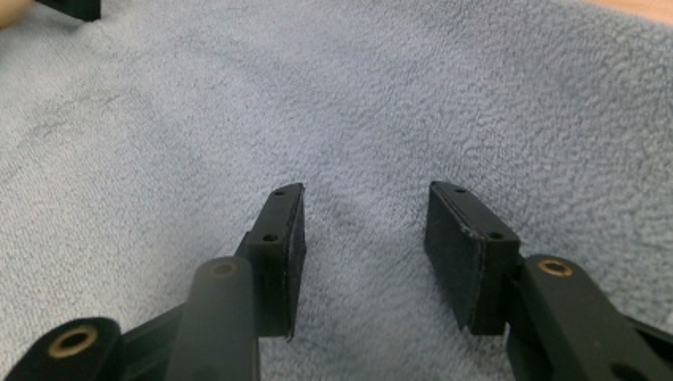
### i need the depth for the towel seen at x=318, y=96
~13.9 cm

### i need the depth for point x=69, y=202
~14.6 cm

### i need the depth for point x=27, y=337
~11.5 cm

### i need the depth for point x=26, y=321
~11.8 cm

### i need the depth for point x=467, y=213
~7.6 cm

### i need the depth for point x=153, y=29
~20.7 cm

